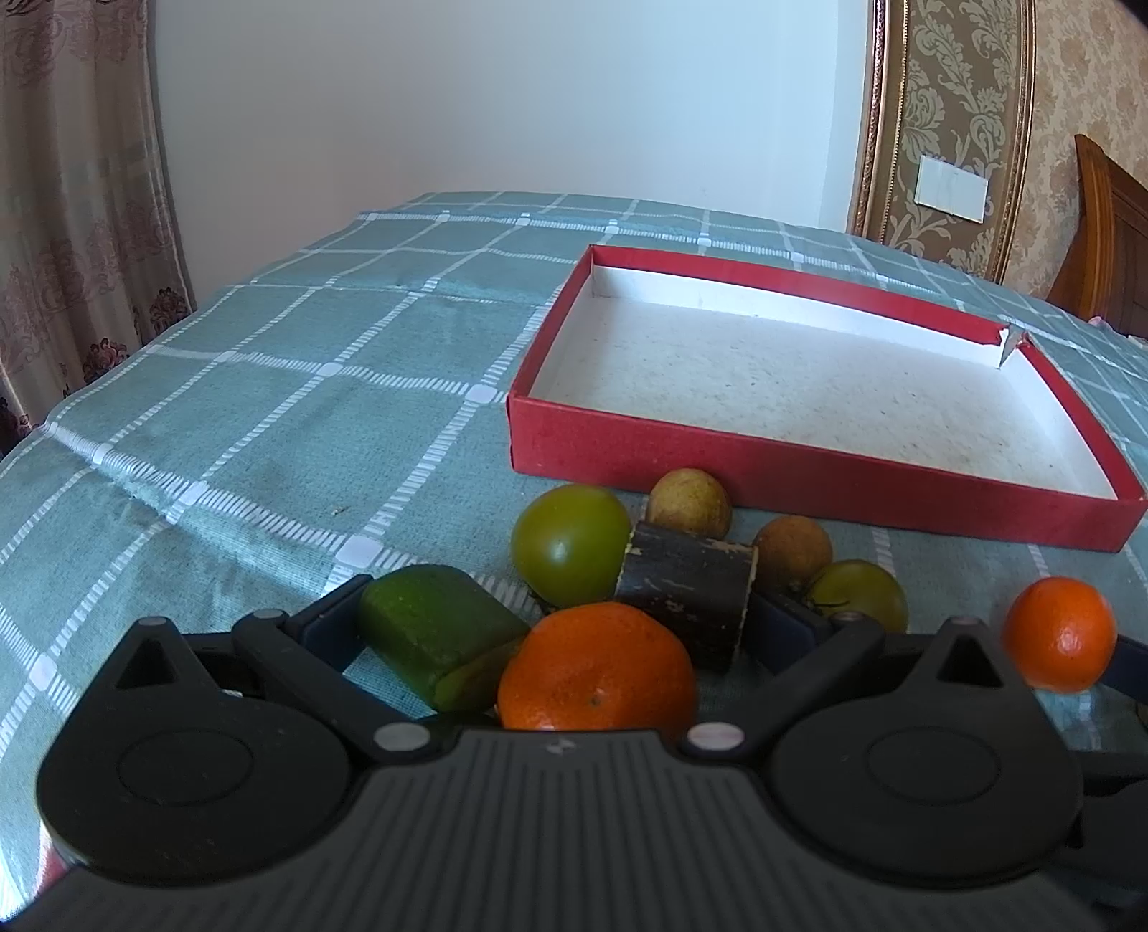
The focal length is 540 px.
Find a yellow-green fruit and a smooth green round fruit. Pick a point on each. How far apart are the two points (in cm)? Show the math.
Yellow-green fruit: at (687, 500), depth ~ 15.7 cm
Smooth green round fruit: at (572, 535), depth ~ 14.1 cm
Gap in the image plane ~ 3.6 cm
Depth gap = 15.7 - 14.1 = 1.6 cm
Distance = sqrt(gap in the image plane**2 + depth gap**2) = sqrt(3.6**2 + 1.6**2) = 3.9 cm
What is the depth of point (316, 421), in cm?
23.0
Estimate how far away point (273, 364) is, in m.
0.275
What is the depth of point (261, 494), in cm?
19.0
